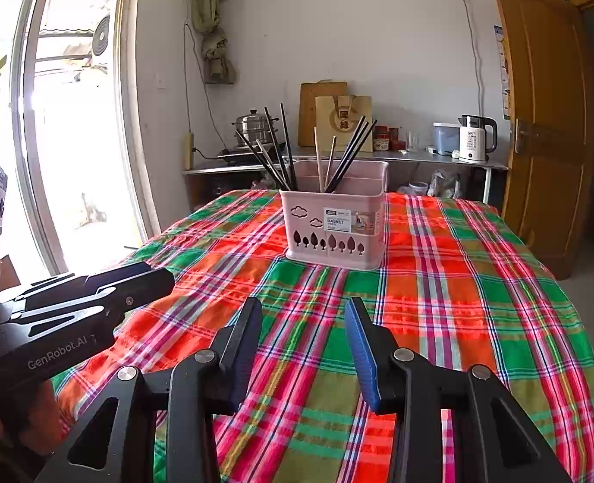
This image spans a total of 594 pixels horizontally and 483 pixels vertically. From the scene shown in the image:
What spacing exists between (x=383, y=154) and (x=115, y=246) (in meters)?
2.488

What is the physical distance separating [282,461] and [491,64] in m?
2.043

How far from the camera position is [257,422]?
178 millimetres

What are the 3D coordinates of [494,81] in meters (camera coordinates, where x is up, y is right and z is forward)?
(1.032, 1.273, 1.123)

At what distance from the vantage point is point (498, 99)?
1.167 m

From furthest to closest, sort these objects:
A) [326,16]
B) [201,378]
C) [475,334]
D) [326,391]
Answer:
1. [326,16]
2. [475,334]
3. [326,391]
4. [201,378]

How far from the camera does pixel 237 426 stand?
174 mm

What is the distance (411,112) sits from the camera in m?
1.418

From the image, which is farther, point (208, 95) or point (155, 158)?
point (208, 95)

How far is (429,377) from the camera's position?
0.203 ft

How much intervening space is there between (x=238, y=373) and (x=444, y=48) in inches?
75.12

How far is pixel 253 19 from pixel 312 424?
2142 millimetres

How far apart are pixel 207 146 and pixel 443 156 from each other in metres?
1.505

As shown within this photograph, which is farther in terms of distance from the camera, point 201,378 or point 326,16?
point 326,16

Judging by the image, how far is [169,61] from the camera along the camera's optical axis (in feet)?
3.903

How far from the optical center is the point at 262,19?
1.382 meters

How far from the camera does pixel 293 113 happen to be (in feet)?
5.439

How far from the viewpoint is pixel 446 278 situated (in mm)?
321

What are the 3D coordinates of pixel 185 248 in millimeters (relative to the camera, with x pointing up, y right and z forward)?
(-14, -213, 475)

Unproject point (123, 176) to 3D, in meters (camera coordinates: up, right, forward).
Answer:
(0.375, -1.013, 1.273)

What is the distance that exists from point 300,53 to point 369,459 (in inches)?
76.09

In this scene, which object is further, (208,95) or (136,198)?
(208,95)

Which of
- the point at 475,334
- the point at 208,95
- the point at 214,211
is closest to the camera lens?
the point at 475,334
